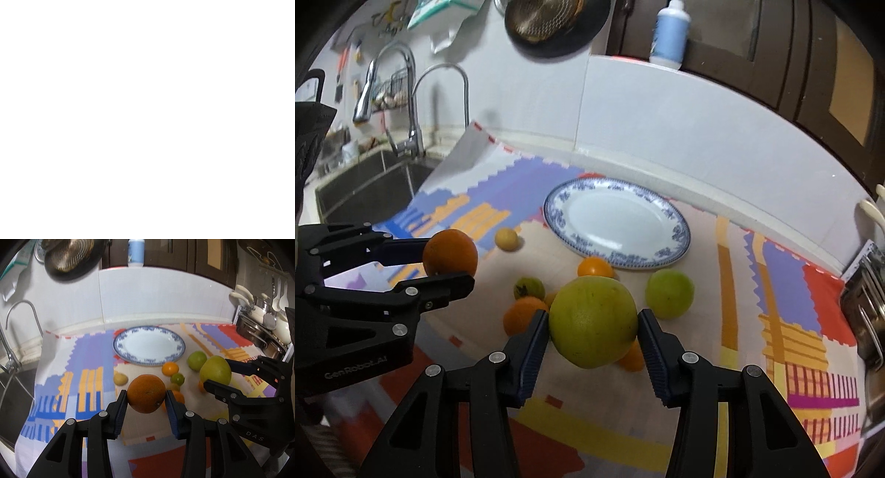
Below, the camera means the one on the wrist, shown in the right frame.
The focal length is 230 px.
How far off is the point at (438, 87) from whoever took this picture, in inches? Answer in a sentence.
The estimated depth of the point at (438, 87) from the camera is 16.5 inches.
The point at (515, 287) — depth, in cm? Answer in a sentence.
The depth of the point at (515, 287) is 19.6 centimeters.
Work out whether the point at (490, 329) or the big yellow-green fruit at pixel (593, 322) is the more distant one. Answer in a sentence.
Comparing the point at (490, 329) with the big yellow-green fruit at pixel (593, 322), the object at greater depth is the point at (490, 329).
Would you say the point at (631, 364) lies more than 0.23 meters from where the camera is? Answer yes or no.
no
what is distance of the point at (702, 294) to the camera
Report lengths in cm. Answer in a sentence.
The range from the camera to the point at (702, 294) is 25.1 centimeters.
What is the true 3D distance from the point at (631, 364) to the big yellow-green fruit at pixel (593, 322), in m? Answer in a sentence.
The straight-line distance between the point at (631, 364) and the big yellow-green fruit at pixel (593, 322) is 0.087 meters.
